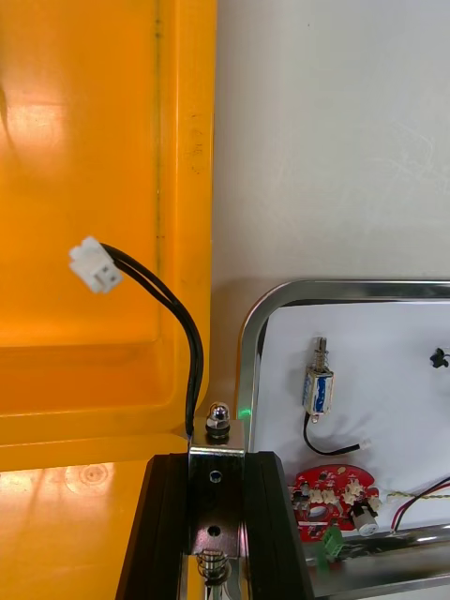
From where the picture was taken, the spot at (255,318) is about 0.21 metres away.
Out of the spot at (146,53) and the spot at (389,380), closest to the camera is the spot at (146,53).
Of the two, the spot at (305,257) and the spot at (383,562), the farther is the spot at (383,562).
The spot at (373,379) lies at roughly 0.27 metres from the camera.
